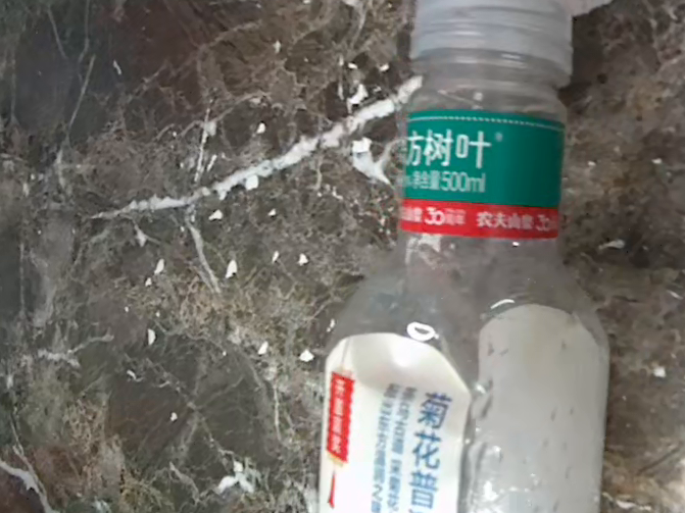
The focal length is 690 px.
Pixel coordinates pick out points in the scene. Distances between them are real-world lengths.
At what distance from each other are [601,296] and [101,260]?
0.928 ft

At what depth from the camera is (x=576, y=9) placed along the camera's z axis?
18.0 centimetres

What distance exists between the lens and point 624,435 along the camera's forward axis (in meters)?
0.179

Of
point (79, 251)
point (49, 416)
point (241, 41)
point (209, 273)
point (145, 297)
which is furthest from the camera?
point (49, 416)

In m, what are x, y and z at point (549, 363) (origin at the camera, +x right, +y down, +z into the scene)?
(0.048, 0.024, 0.156)

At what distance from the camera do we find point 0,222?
0.490 meters

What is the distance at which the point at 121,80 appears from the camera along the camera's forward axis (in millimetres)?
376

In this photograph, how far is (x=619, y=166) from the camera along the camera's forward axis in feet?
0.571

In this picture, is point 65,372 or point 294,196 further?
point 65,372

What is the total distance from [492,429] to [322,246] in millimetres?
134

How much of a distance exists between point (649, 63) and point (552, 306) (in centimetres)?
6.6

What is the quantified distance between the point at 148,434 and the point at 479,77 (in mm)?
268

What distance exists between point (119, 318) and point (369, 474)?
252 mm

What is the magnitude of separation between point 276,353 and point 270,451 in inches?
1.44

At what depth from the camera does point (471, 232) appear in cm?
15.6

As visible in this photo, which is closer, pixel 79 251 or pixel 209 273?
pixel 209 273

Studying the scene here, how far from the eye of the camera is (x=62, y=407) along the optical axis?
43.6 centimetres

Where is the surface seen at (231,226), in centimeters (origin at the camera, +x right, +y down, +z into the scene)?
(-4.1, -1.2, 31.3)

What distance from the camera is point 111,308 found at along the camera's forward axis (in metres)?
0.392

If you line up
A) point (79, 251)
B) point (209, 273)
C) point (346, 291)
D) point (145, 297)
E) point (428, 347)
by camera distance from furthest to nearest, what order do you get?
1. point (79, 251)
2. point (145, 297)
3. point (209, 273)
4. point (346, 291)
5. point (428, 347)

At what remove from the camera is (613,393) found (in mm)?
181

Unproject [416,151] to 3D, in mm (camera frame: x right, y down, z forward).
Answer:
(18, -23, 165)

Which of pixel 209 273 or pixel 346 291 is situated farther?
pixel 209 273
